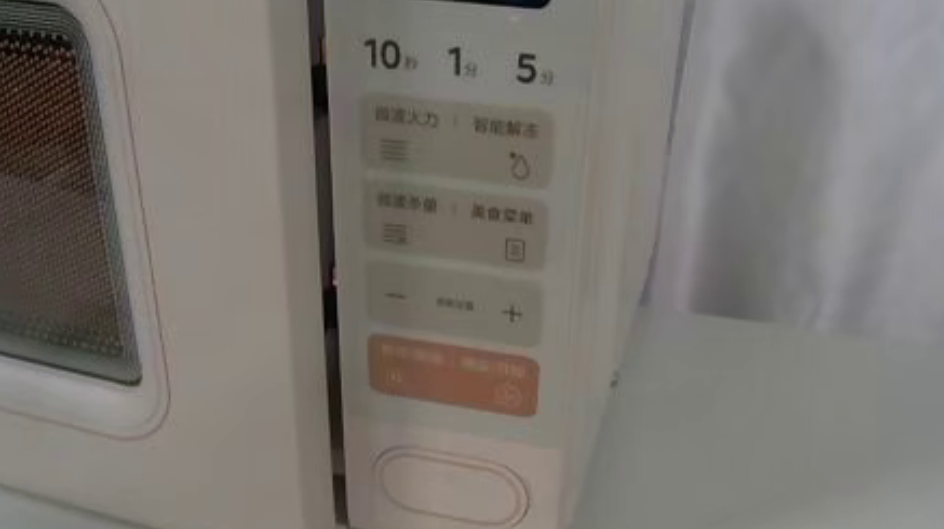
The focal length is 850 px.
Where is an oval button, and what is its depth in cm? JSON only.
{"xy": [424, 482], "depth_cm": 30.7}
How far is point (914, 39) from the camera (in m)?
0.530
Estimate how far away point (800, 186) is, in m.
0.583
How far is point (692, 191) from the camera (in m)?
0.601
